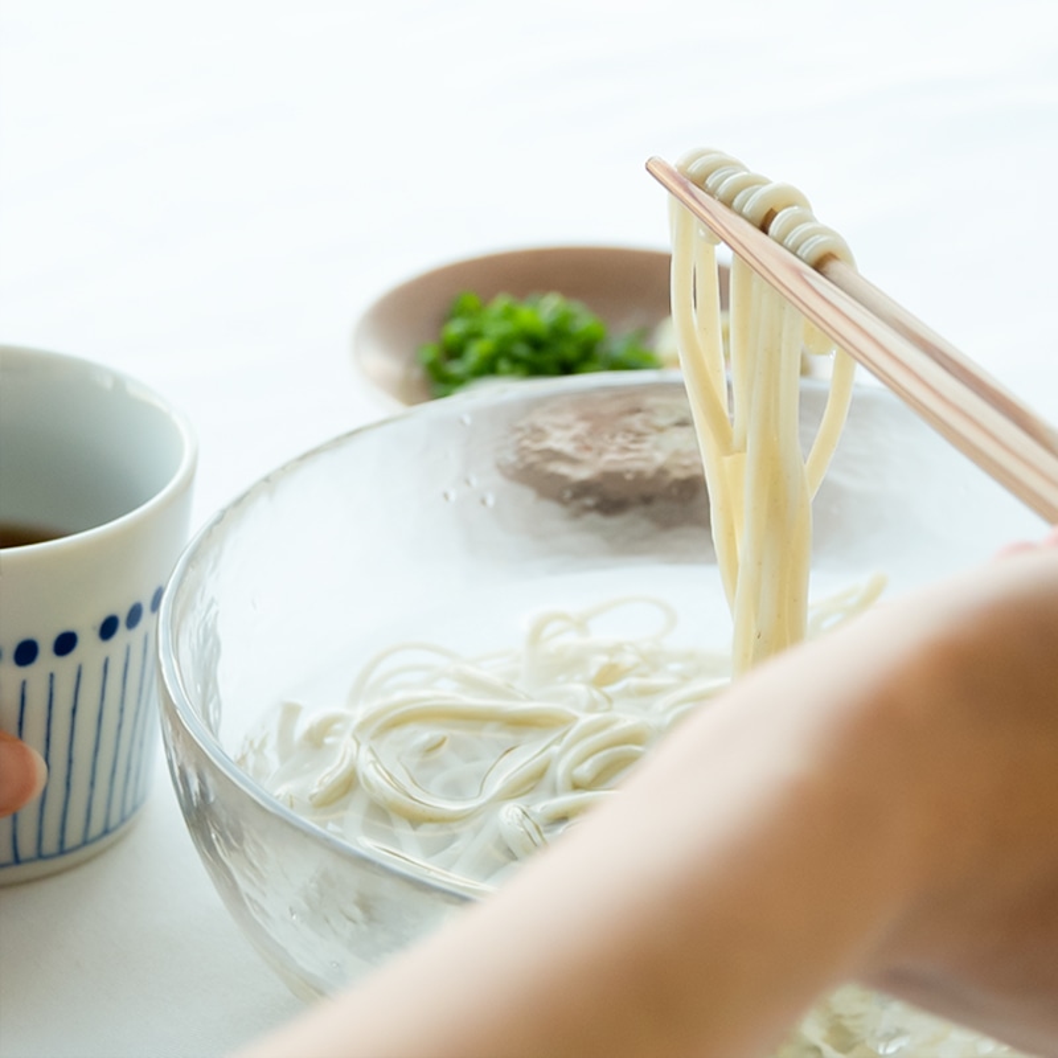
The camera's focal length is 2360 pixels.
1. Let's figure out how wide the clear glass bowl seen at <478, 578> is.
19.5 cm
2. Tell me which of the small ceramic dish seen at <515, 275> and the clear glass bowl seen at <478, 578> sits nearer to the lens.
the clear glass bowl
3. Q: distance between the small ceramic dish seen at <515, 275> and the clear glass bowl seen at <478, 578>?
20.3 cm
